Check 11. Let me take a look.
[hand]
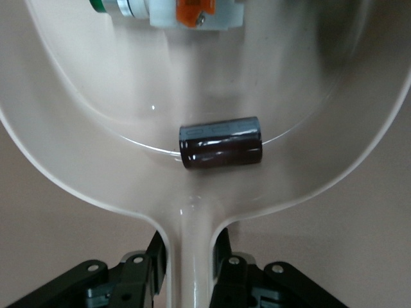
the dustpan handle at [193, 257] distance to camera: 14.1 cm
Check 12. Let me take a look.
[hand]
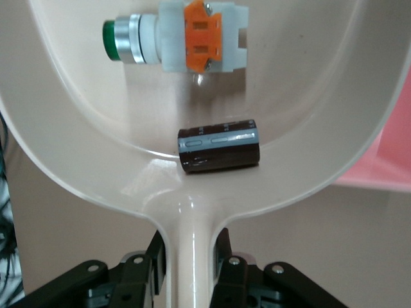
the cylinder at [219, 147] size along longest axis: 5.4 cm
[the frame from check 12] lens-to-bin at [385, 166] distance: 33.3 cm
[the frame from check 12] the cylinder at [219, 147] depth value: 16.7 cm
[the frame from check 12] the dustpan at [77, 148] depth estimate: 15.7 cm
